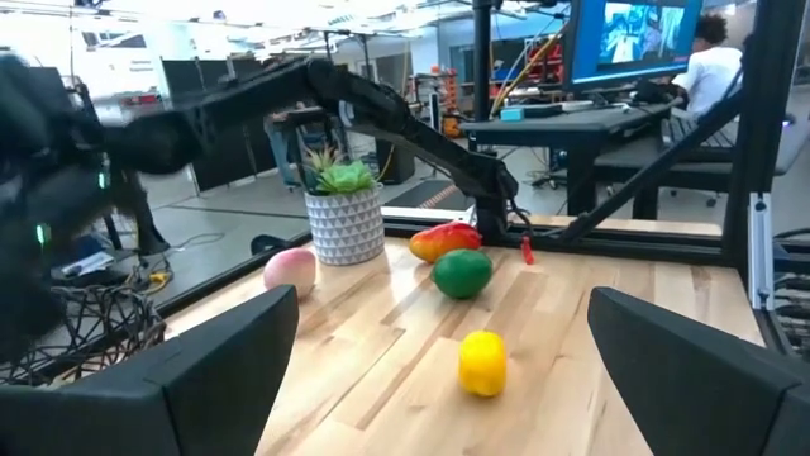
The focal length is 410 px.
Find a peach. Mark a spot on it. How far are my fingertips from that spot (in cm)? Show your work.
Where the fingertips would meet: pixel (446, 303), depth: about 11.0 cm
Peach: pixel (290, 269), depth: about 58.6 cm
Forward = object depth - fingertip depth = 58.6 - 11.0 = 47.6 cm
Right of the fingertips: about -17.9 cm
Down from the fingertips: about 3.4 cm
Total distance = sqrt(forward^2 + right^2 + down^2) = sqrt(47.6^2 + (-17.9)^2 + 3.4^2) = 51.0 cm
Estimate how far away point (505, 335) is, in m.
0.48
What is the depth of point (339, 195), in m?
0.68
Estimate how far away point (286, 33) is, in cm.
501.2
